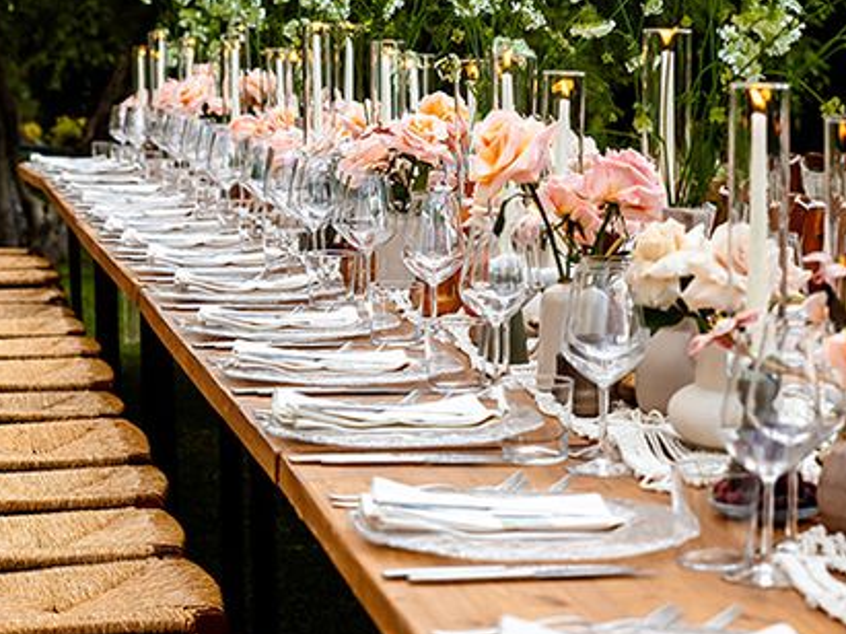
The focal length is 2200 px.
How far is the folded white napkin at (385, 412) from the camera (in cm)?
301.2
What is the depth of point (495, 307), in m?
3.258
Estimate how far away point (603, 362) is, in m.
2.760
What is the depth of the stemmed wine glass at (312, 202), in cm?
440.6
